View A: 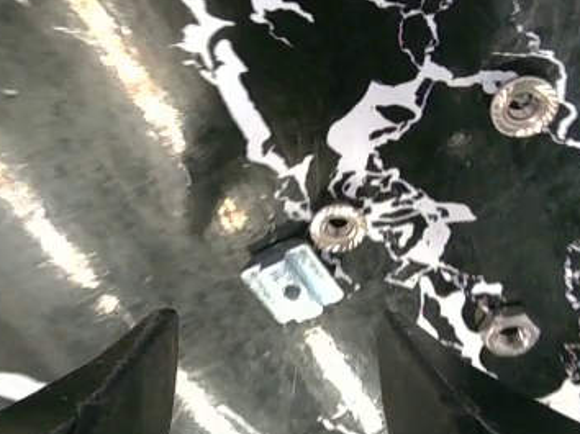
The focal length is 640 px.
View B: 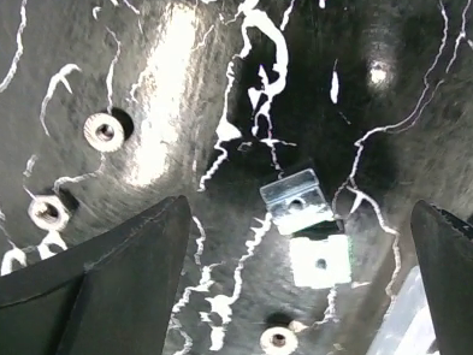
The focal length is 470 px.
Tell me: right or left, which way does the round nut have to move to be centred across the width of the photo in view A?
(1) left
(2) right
1
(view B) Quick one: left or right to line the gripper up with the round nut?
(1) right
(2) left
2
